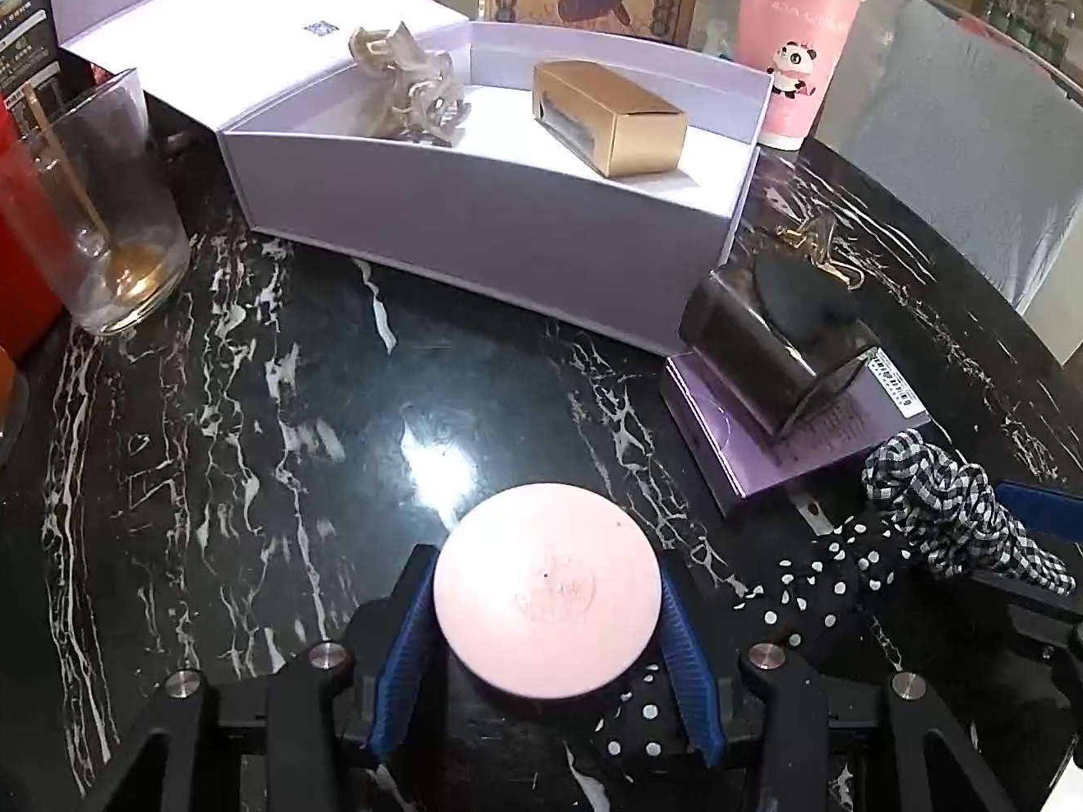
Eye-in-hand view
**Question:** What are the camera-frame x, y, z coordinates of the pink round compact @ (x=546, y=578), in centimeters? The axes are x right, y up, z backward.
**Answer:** (0.1, -3.2, -10.4)

